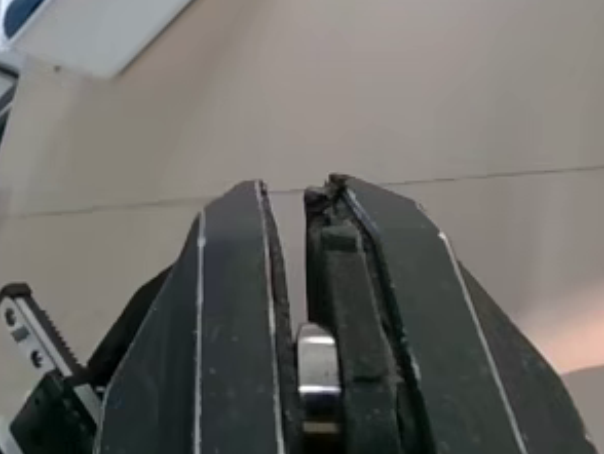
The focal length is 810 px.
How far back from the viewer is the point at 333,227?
0.263ft

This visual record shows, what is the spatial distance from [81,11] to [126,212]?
133 mm

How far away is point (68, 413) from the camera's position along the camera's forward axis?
0.869 ft

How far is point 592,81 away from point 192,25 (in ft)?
0.967

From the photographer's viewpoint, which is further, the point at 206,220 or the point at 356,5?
the point at 356,5

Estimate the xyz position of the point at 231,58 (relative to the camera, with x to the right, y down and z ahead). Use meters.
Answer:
(-0.041, -0.097, 0.461)

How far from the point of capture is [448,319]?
2.73 inches

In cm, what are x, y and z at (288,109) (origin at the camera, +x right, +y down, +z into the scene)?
(-0.7, -5.8, 40.5)

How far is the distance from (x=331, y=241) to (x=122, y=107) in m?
0.506

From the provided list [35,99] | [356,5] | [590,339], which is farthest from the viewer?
[35,99]

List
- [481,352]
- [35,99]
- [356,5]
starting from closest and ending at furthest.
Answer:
1. [481,352]
2. [356,5]
3. [35,99]

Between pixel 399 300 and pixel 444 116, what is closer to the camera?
pixel 399 300

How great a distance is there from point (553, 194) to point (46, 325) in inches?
7.22

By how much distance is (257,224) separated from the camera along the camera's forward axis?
79 mm

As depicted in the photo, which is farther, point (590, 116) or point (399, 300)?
point (590, 116)

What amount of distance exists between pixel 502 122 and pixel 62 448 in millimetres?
189

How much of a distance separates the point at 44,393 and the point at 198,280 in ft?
0.711

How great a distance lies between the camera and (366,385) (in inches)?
2.59

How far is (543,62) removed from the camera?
0.294 metres

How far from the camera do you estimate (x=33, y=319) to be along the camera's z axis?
298 mm

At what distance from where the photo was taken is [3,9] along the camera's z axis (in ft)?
1.796

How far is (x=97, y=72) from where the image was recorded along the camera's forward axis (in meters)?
0.559

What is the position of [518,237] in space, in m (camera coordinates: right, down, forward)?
(0.072, 0.003, 0.285)
